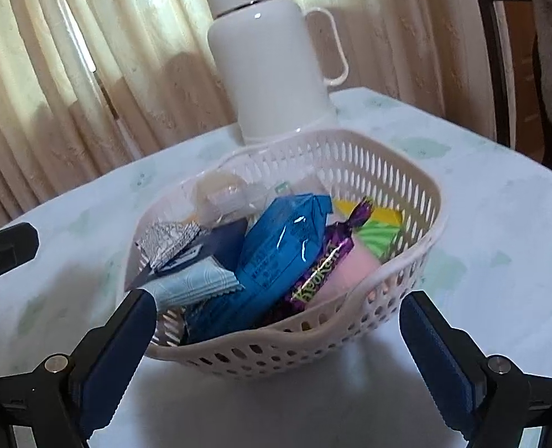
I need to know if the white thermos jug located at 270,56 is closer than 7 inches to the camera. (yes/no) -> no
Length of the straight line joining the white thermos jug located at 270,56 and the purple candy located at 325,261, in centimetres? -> around 27.3 centimetres
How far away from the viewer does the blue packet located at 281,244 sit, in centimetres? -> around 14.1 centimetres
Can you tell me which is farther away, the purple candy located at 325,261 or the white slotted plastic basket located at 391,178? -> the white slotted plastic basket
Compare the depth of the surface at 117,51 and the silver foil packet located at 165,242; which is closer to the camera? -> the silver foil packet located at 165,242
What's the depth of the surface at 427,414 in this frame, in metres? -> around 0.127 metres
